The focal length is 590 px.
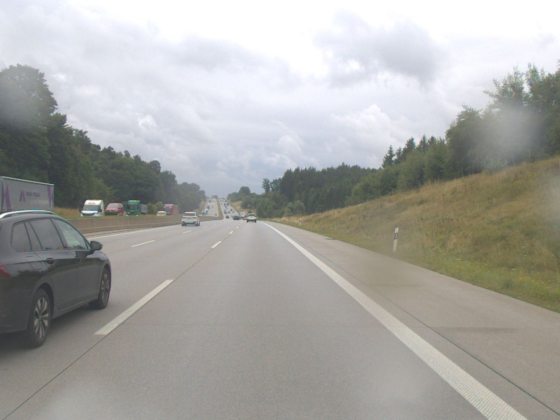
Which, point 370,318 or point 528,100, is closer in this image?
point 370,318

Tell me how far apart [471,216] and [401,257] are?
13.7 meters

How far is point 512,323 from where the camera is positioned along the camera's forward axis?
8.48 metres

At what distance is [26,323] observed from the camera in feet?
19.8

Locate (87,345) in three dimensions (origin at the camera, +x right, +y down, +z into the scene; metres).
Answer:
(-2.24, 1.50, 6.88)

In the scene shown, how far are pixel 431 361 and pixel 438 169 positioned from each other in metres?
73.5

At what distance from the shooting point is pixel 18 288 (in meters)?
5.83

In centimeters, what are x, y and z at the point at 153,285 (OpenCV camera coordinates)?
(-264, 150, 1238)

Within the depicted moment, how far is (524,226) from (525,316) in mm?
16921

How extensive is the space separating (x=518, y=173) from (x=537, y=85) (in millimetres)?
19863

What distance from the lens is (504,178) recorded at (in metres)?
41.9

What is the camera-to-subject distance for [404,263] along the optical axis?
18746 millimetres

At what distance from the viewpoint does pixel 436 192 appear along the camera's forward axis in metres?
53.1

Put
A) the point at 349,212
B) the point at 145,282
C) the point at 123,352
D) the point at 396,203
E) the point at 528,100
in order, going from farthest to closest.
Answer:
the point at 349,212 > the point at 396,203 > the point at 528,100 > the point at 145,282 > the point at 123,352

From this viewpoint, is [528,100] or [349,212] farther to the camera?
[349,212]

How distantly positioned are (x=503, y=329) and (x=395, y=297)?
3.19m

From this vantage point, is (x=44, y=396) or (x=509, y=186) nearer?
(x=44, y=396)

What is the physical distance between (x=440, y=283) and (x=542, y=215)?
45.0ft

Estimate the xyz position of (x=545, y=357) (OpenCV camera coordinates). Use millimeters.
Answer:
(2904, 1532, 6505)

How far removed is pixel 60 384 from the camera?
17.1 ft

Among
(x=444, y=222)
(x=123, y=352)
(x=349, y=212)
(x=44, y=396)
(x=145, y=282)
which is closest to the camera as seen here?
(x=44, y=396)

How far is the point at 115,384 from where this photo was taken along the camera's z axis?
527cm

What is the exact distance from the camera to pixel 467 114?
6273cm
